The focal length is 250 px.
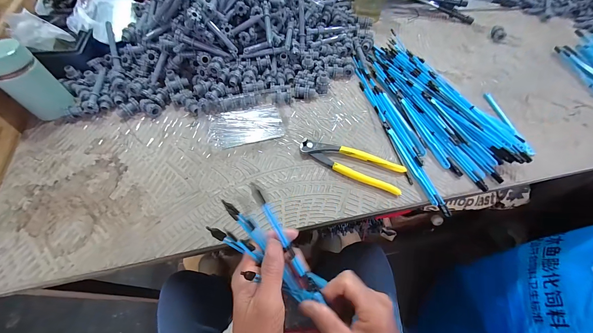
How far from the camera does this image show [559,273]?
510 mm

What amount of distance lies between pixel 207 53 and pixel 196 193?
0.834ft

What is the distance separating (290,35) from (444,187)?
382 millimetres

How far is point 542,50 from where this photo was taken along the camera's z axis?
0.546 m

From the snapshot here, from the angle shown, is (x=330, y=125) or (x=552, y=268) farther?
(x=552, y=268)

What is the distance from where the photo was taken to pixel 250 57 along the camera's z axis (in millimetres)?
476

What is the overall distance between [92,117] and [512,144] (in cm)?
70.0

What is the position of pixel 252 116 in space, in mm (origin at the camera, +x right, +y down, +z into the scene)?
(-78, -90, 449)

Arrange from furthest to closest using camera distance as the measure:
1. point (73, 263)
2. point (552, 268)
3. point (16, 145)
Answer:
point (552, 268), point (16, 145), point (73, 263)

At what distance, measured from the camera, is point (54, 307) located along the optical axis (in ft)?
3.115

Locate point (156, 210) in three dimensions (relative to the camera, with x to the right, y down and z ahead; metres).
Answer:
(-0.201, 0.063, 0.361)

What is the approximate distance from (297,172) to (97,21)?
1.552ft

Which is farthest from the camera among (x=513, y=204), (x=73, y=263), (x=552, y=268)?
(x=513, y=204)

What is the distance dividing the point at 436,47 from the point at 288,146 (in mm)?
419

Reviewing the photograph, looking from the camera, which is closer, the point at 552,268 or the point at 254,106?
the point at 254,106

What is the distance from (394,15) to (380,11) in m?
0.040

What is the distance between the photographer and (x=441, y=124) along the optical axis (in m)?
0.419

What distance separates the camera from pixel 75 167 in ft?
1.295

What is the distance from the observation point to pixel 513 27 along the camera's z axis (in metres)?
0.589

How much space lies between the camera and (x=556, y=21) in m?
0.609

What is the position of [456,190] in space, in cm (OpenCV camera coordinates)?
(24.1, 3.6, 37.9)

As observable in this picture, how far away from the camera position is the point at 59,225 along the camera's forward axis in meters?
0.347

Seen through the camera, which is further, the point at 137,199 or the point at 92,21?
the point at 92,21
